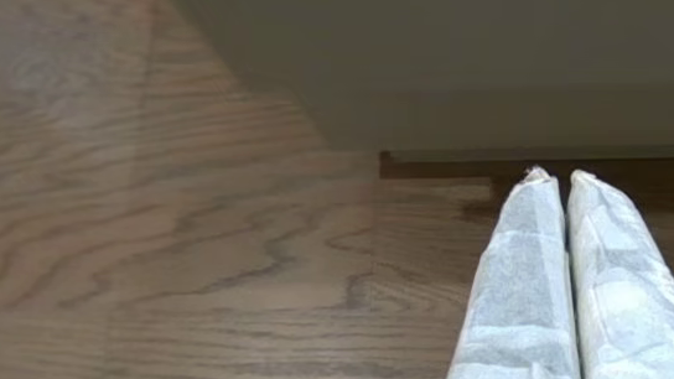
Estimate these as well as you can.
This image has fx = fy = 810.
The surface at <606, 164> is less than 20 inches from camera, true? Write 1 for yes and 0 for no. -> 0
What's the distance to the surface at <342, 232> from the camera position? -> Approximately 37.7 inches
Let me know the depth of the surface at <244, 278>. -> Approximately 38.1 inches
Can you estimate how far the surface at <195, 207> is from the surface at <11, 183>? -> Approximately 9.4 inches
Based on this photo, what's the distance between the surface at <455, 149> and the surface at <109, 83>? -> Approximately 19.0 inches
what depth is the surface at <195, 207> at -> Approximately 39.9 inches
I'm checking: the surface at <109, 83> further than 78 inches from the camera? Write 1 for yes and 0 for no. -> 0
